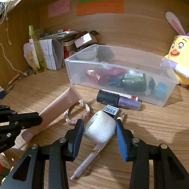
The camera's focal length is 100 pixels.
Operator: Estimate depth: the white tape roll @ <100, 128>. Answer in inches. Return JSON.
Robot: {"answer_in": 3.7}
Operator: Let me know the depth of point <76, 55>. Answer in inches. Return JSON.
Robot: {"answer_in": 9.7}
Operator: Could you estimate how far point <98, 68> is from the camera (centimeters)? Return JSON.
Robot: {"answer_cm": 19.7}
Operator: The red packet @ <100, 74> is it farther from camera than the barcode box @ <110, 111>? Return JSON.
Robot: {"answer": true}
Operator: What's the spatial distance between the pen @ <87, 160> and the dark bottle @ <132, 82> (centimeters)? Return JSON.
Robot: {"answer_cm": 16.2}
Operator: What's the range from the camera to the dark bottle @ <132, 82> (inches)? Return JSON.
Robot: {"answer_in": 7.2}
